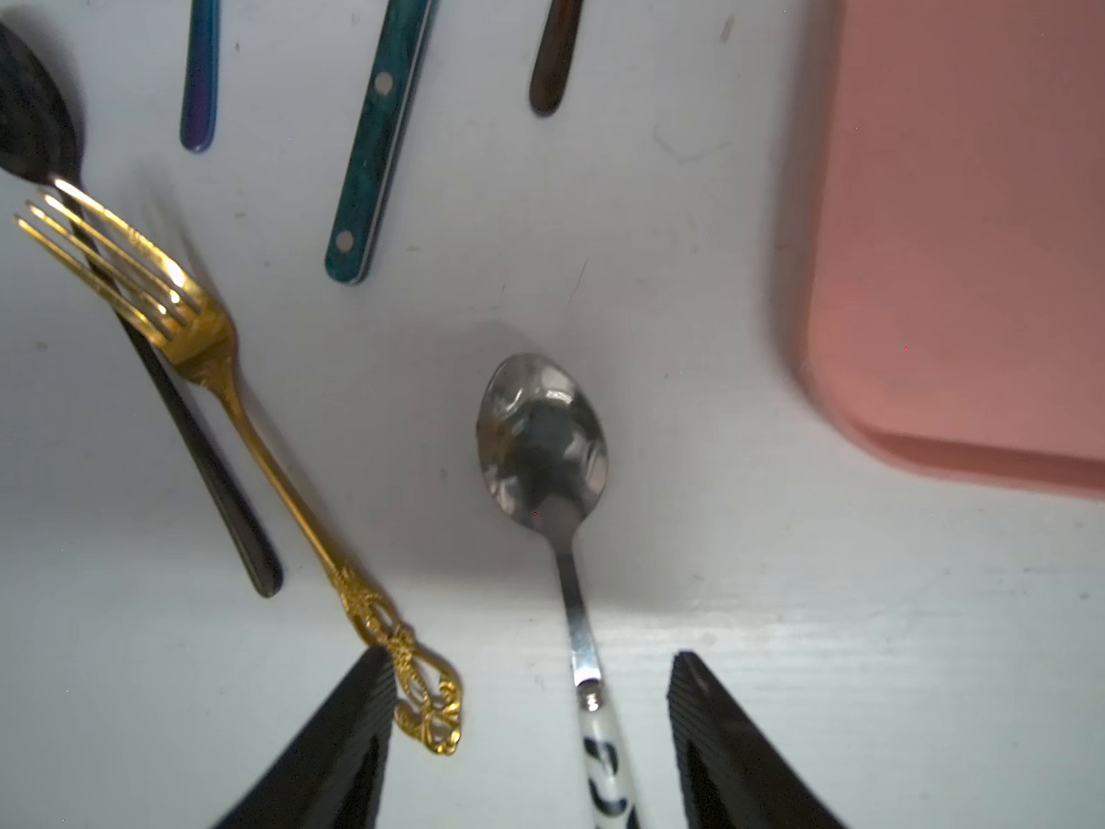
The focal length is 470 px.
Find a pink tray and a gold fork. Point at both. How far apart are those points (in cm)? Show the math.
Pink tray: pixel (1005, 323), depth ≈ 12.3 cm
Gold fork: pixel (177, 315), depth ≈ 15.7 cm
Offset in the image plane ≈ 24.6 cm
Depth offset = 15.7 − 12.3 = 3.4 cm
Straight-line distance = √(offset in the image plane² + depth offset²) = √(24.6² + 3.4²) = 24.8 cm
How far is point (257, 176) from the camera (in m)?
0.159
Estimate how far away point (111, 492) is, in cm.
17.0
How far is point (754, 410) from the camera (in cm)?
13.6
